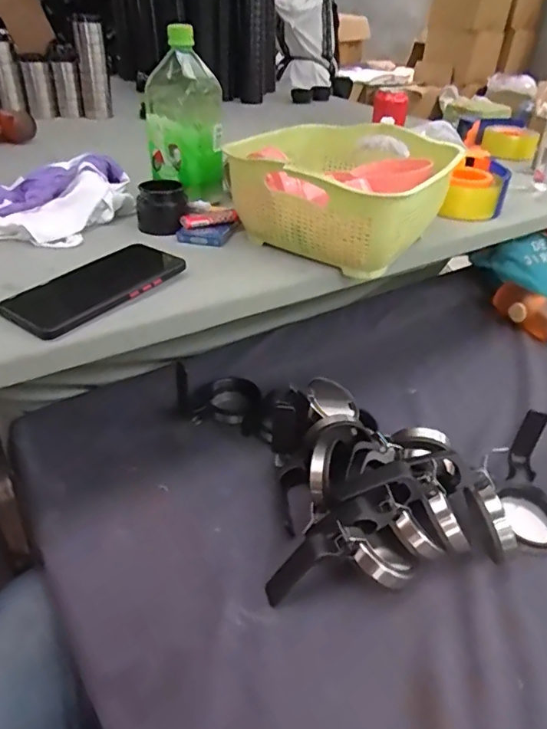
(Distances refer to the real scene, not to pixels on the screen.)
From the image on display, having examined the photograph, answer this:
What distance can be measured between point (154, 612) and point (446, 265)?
2.737ft

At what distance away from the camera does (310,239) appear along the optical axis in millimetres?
543

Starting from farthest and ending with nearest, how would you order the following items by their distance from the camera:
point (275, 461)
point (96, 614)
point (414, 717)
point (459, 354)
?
point (459, 354)
point (275, 461)
point (96, 614)
point (414, 717)

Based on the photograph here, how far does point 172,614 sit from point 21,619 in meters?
0.147

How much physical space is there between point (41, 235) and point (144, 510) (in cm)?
34.6

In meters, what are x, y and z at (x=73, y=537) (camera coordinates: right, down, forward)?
(-0.189, 0.161, 0.503)

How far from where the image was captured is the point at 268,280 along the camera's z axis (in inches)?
20.96

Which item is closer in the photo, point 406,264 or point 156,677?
point 156,677

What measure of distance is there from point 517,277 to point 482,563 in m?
0.586

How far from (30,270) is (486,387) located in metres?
0.578

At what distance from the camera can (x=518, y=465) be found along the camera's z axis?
0.559 meters

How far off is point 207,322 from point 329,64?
2251 mm

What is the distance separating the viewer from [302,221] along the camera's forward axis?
532 millimetres

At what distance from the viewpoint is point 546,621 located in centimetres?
46.0

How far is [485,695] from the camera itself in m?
0.411

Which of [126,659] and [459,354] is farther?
[459,354]

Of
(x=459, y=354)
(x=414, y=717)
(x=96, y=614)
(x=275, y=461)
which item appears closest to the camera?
(x=414, y=717)

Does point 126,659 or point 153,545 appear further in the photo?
point 153,545

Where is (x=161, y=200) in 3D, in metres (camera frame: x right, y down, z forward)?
(-0.136, -0.201, 0.611)

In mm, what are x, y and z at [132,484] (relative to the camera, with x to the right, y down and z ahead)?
(-146, 122, 548)

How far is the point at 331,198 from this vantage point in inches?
19.72

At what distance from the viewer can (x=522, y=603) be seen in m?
0.469

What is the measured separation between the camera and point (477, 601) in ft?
1.519
